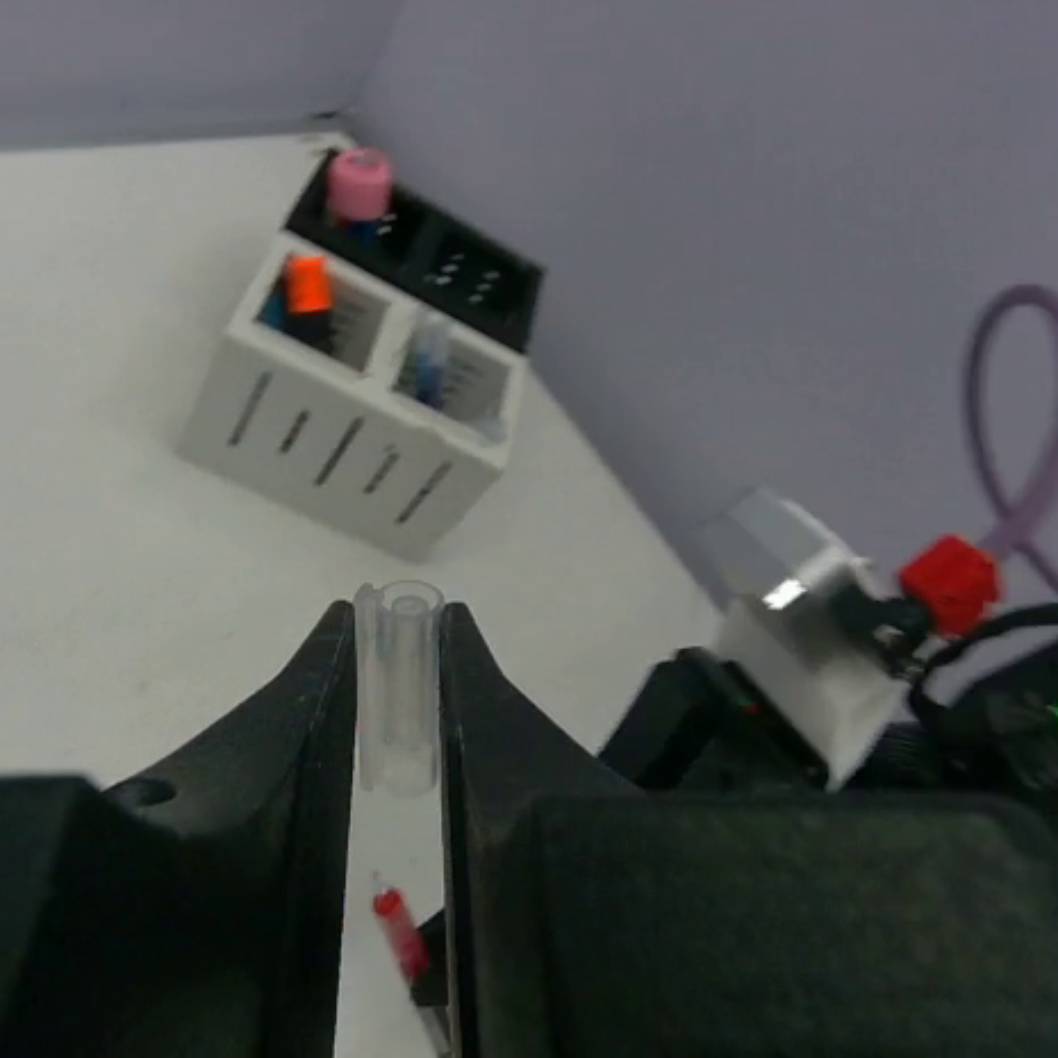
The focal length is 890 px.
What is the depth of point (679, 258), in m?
0.747
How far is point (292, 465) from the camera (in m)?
0.593
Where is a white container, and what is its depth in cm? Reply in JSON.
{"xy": [324, 433], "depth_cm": 56.2}
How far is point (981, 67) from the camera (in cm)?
55.9
